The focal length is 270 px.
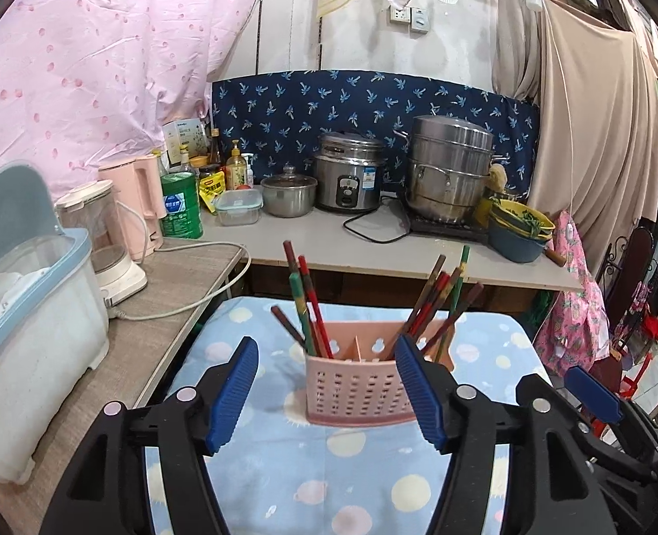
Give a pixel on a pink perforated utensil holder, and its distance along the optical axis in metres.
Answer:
(359, 388), 0.289 metres

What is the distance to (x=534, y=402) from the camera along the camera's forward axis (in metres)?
0.06

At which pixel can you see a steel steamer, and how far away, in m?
[448, 170], 0.700 m

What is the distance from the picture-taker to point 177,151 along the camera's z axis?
2.805 ft

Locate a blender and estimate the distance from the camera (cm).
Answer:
(101, 245), 46.1 cm

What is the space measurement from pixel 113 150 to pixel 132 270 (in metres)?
0.38

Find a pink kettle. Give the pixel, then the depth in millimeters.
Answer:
(138,200), 504 millimeters

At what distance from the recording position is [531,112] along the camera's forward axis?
81.0 cm

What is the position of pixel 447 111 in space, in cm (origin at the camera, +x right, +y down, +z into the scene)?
(48.5, -63.4, 90.6)

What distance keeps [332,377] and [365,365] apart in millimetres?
44

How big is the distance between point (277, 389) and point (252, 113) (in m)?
1.07

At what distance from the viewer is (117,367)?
0.986 ft

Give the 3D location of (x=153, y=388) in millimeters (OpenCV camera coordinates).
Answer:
(-246, 171, 300)

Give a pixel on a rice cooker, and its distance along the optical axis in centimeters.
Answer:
(351,175), 82.9 centimeters

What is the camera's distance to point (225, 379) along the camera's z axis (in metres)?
0.09

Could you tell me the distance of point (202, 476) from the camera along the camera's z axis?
4.8cm

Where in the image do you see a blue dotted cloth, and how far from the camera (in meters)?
[324, 490], 0.251 meters

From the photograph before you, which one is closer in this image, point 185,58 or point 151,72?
point 151,72

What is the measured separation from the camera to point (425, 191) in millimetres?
777

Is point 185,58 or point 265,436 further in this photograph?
point 185,58

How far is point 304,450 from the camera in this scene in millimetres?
300

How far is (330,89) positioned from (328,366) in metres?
1.03

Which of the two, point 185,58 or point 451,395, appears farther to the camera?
point 185,58
